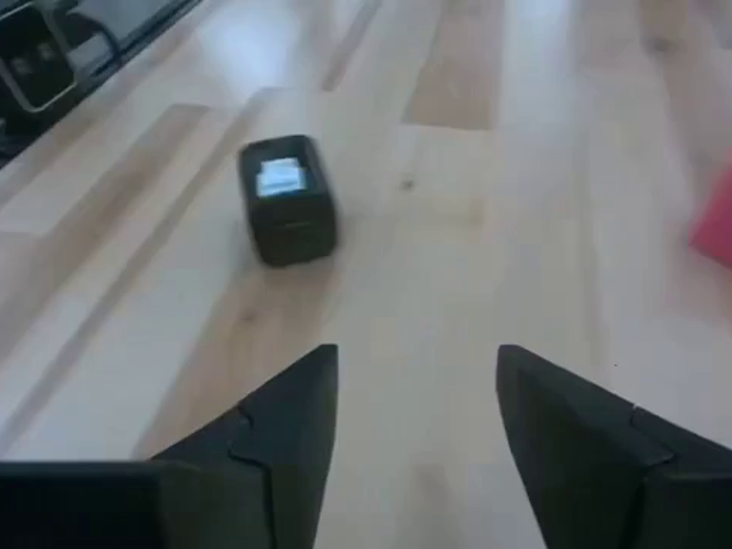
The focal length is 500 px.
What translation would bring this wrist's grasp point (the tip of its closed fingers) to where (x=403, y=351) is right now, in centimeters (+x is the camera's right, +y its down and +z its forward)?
(0.0, 0.6, 5.7)

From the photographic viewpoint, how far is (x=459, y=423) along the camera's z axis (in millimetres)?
148

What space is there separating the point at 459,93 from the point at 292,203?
0.493 feet

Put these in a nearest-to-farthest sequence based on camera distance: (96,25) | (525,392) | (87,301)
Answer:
(525,392) → (87,301) → (96,25)

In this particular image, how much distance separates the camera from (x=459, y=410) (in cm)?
15.1

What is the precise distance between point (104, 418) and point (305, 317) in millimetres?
70

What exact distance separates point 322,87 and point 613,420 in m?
0.260

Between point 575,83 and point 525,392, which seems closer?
point 525,392

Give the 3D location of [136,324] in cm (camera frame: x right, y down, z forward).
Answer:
(-8.2, 1.8, 17.8)

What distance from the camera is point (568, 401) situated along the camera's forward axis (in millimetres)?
77

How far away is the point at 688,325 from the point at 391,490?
0.116 meters

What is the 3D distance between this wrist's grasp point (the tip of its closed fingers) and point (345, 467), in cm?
5.1

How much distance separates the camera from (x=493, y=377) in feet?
0.517

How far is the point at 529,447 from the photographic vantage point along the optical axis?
89 millimetres

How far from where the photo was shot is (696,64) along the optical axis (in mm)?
290

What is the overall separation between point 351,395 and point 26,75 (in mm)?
236

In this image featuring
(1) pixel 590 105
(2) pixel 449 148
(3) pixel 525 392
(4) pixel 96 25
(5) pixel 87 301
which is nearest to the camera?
(3) pixel 525 392

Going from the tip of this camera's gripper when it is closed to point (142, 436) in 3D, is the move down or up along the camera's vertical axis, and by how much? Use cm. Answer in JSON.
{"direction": "down", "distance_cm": 2.9}

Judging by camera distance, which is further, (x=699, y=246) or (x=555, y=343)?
(x=699, y=246)

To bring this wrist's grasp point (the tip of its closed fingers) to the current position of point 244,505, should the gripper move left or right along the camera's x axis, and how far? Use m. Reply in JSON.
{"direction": "left", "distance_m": 0.025}

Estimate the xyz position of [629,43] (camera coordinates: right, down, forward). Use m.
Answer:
(0.167, -0.147, 0.312)

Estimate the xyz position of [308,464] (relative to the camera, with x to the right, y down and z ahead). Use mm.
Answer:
(-9, 30, 79)

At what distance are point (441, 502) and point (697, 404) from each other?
0.277ft

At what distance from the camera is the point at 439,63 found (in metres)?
0.303

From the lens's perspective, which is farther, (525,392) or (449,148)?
(449,148)

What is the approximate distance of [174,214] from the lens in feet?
0.716

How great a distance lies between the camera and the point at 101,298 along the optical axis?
187mm
